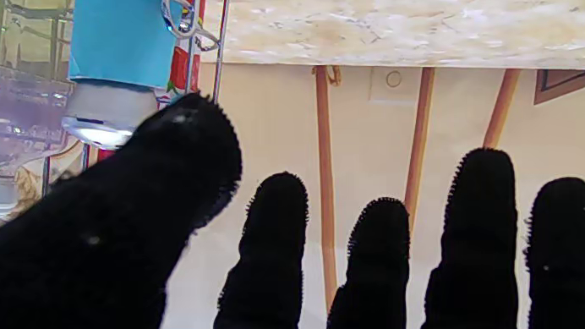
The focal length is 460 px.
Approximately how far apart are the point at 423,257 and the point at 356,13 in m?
0.210

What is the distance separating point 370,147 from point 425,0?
0.612 feet

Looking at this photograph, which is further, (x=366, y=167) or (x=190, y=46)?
(x=366, y=167)

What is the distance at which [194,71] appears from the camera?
0.230 meters

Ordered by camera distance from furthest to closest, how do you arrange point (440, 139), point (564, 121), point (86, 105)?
point (440, 139), point (564, 121), point (86, 105)

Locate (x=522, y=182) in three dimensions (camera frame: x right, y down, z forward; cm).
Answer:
(18.6, 1.4, 36.0)

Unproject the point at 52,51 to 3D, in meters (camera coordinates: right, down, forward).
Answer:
(-0.103, -0.049, 0.211)

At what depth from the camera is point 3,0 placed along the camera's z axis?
19.3 centimetres

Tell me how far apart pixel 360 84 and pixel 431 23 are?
0.501 ft

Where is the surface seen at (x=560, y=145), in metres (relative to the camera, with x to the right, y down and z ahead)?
(0.211, -0.015, 0.349)

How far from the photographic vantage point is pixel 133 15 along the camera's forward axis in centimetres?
18.8

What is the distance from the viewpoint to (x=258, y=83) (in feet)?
1.550

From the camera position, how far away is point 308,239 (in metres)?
0.434

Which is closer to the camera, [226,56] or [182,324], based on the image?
[226,56]

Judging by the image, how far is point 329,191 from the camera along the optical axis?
0.431 m

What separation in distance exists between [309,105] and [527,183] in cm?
20.7

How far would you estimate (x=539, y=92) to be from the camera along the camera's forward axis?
0.358 m

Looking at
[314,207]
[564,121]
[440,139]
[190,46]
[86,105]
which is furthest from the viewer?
[314,207]

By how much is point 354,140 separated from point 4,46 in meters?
0.290

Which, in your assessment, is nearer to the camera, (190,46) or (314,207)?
(190,46)

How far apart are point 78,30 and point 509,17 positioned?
8.49 inches

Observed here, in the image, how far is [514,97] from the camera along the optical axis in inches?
14.46

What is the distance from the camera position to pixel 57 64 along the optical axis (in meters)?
0.213
